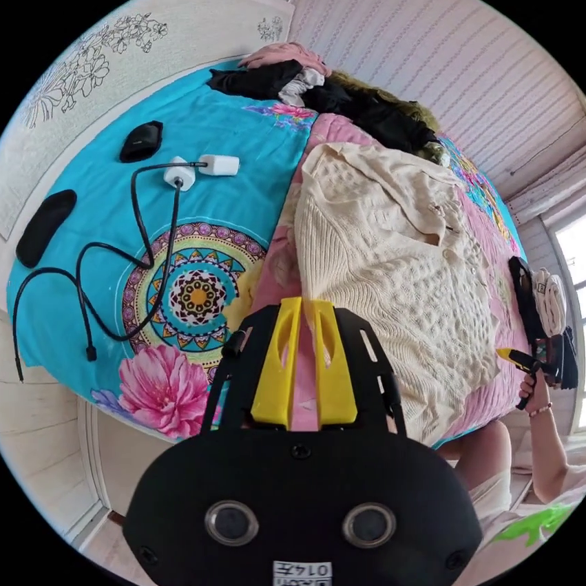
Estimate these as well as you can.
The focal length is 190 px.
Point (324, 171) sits 12.4 in from the camera.
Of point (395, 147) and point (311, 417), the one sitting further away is point (395, 147).
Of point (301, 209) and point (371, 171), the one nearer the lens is point (301, 209).
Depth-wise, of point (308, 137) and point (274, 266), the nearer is point (274, 266).
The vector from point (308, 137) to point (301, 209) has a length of 10.5 in.
